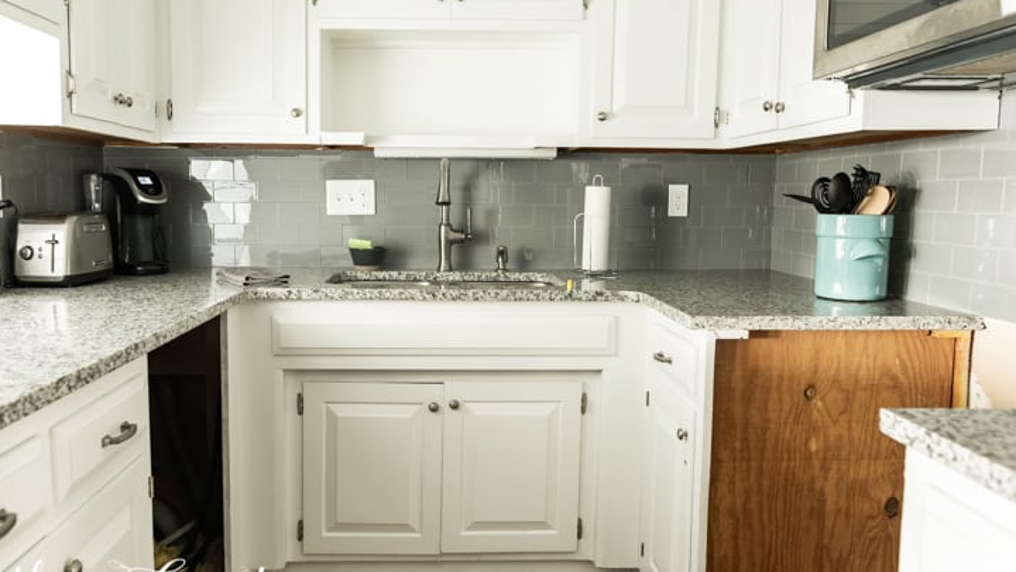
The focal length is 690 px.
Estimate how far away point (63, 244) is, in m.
1.898
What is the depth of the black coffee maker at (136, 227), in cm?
227.1
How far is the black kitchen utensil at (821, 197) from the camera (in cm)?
186.7
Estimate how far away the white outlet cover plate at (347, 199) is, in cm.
254.3
